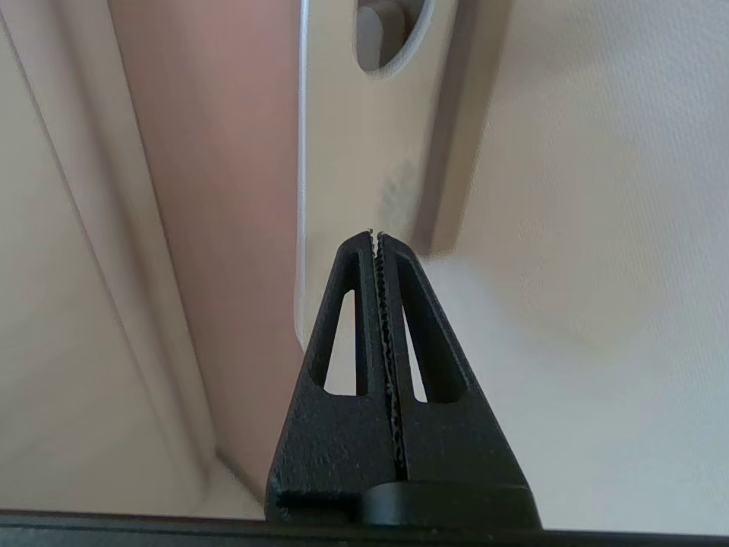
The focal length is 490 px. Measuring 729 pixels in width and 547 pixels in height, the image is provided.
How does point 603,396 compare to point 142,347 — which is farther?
point 142,347

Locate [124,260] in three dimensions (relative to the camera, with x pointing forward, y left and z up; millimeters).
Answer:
(598, 305, 16)

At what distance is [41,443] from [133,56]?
49.4 cm

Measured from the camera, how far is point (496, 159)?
216mm

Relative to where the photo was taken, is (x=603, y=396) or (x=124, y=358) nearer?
(x=603, y=396)

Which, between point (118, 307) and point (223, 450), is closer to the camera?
point (118, 307)

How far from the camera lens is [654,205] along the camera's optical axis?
7.16 inches

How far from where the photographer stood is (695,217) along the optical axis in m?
0.175

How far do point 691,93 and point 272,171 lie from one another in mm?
318

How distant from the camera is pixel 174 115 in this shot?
1.647 feet

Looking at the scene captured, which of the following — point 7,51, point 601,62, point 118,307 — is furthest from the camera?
point 118,307

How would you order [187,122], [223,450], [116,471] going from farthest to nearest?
[223,450], [116,471], [187,122]

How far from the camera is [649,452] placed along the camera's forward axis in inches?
9.46

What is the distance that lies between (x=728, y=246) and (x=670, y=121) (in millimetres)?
47

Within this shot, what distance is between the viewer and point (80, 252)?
51.9 centimetres

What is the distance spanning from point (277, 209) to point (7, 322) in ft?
1.065

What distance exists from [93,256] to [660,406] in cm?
54.8

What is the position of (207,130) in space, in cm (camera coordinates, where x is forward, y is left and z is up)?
(46.8, 15.4, 14.0)

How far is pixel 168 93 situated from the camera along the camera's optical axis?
48.7cm

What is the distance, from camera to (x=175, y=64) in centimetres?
45.4

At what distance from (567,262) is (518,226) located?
0.026m

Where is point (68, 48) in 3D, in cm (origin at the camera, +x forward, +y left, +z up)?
(45.4, 28.9, 22.0)

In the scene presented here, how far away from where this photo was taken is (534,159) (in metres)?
0.203
